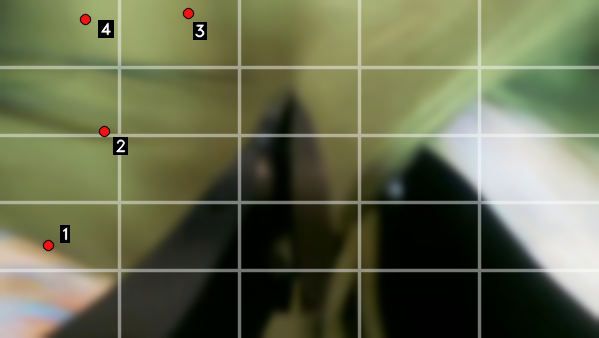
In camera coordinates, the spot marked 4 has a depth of 8.0 inches.
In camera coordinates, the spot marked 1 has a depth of 8.5 inches.
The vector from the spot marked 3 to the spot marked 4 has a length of 1.5 inches.
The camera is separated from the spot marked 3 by 7.8 inches.
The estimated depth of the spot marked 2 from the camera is 7.9 inches.
